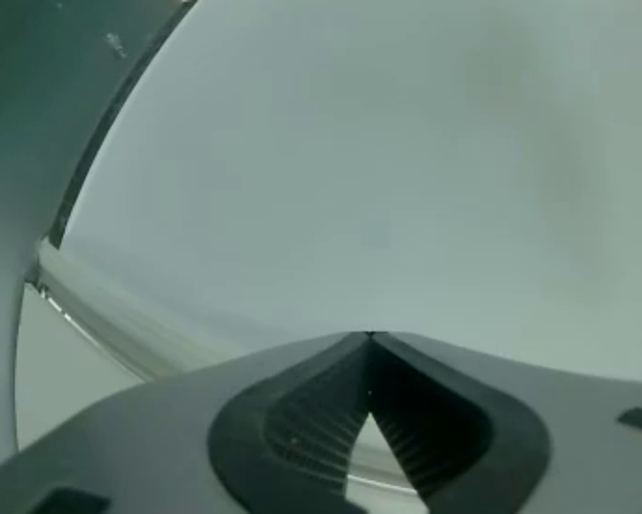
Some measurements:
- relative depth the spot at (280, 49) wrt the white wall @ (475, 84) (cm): 15
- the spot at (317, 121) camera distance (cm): 54
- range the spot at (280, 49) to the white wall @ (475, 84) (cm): 51
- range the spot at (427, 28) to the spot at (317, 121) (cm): 39
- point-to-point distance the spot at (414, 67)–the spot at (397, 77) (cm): 5
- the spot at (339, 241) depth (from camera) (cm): 49
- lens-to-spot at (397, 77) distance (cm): 51
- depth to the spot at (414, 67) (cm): 51
